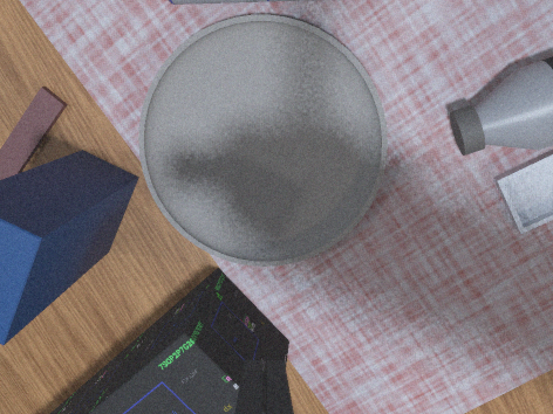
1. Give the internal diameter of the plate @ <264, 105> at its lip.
~17 centimetres
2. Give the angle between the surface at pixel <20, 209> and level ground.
~90 degrees
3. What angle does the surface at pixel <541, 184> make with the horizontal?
~0 degrees
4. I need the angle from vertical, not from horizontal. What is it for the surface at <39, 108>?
~90 degrees
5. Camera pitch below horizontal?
~76 degrees
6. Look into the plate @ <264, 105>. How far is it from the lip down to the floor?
~1 centimetre
